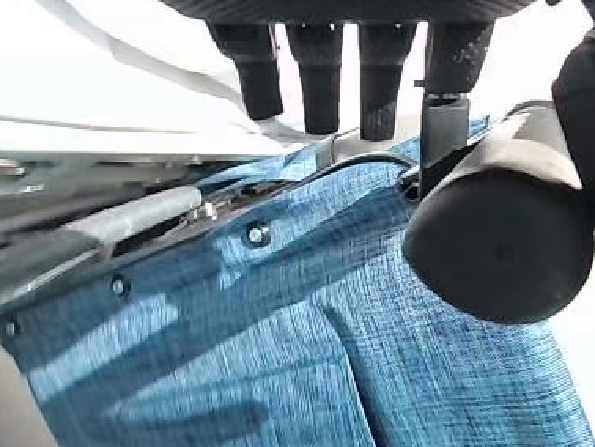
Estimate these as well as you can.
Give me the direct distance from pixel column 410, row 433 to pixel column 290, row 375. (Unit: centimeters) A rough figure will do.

Approximately 8 centimeters.

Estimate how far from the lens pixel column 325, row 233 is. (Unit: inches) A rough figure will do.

About 11 inches from the camera.

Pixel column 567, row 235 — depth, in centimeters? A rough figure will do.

It's about 8 centimeters away.

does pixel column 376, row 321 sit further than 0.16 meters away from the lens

Yes

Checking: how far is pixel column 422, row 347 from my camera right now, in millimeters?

Close to 259 millimeters.

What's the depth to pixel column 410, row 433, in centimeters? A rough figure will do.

Pixel column 410, row 433 sits about 27 centimeters away.

